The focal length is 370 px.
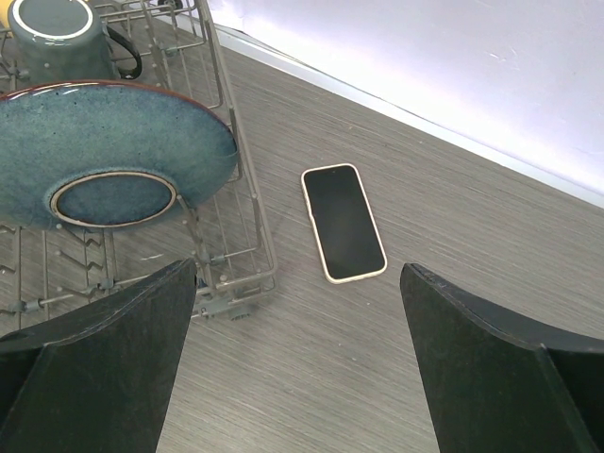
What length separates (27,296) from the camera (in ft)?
1.30

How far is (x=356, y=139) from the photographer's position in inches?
20.18

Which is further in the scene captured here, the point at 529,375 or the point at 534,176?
the point at 534,176

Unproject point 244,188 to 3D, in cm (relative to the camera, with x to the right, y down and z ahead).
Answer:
(-7.4, -4.8, 47.0)

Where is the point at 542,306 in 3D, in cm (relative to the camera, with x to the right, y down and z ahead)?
(29.0, 9.7, 44.5)

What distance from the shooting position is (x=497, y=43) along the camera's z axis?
431 millimetres

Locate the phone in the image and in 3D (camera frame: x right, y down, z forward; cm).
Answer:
(343, 223), at (5.0, -0.4, 45.6)

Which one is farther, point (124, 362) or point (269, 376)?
point (269, 376)

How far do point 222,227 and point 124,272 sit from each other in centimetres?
12.0

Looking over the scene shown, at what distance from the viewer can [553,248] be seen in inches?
18.76

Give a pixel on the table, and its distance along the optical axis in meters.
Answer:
(310, 378), 0.390 meters

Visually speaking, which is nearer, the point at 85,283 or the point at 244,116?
the point at 85,283

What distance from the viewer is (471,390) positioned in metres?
0.09

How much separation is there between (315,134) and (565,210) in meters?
0.36

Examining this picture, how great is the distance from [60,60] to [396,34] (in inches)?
15.56

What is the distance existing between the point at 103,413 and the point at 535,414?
88mm

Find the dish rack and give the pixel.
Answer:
[250,202]

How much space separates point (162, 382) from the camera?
0.12 metres

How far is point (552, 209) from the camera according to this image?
1.638 feet

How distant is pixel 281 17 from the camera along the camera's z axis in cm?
53.8
